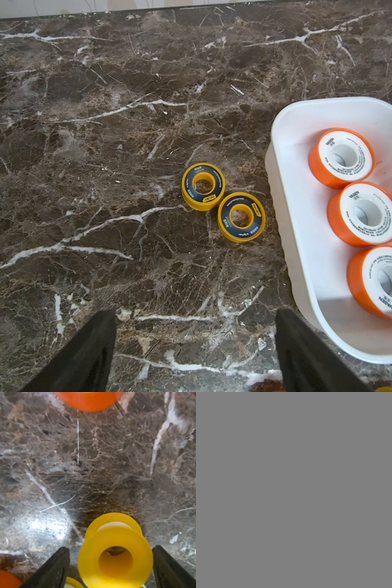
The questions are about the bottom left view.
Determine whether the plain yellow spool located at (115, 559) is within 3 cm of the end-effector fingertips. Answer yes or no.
Yes.
